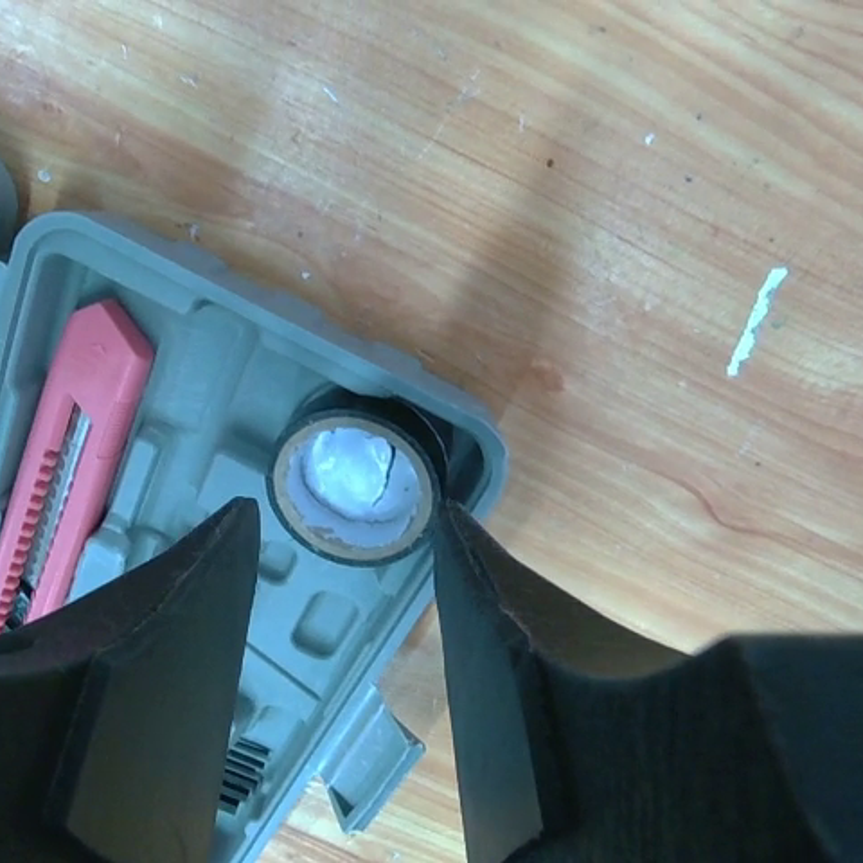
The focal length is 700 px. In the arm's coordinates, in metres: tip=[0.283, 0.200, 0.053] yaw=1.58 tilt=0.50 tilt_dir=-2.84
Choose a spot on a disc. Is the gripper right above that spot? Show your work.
Disc: pixel (353, 482)
Going straight down, the gripper lands at: (360, 478)
Error right in the image ≈ -0.001 m
Error up in the image ≈ -0.002 m
Image right, in the arm's axes = (cos(yaw), sin(yaw)) = (cos(1.58), sin(1.58)) = (-0.009, 1.000)
Image up, in the arm's axes = (-sin(yaw), cos(yaw)) = (-1.000, -0.009)
Move = error right * image right + error up * image up = -0.001 * (-0.009, 1.000) + (-0.002) * (-1.000, -0.009) = (0.002, -0.001) m
Target = tip + move = (0.283, 0.200) + (0.002, -0.001) = (0.285, 0.199) m
Distance to move = sqrt(0.002^2 + (-0.001)^2) = 0.002 m
Lined up (within 0.02 m)? 0.002 < 0.02, so yes
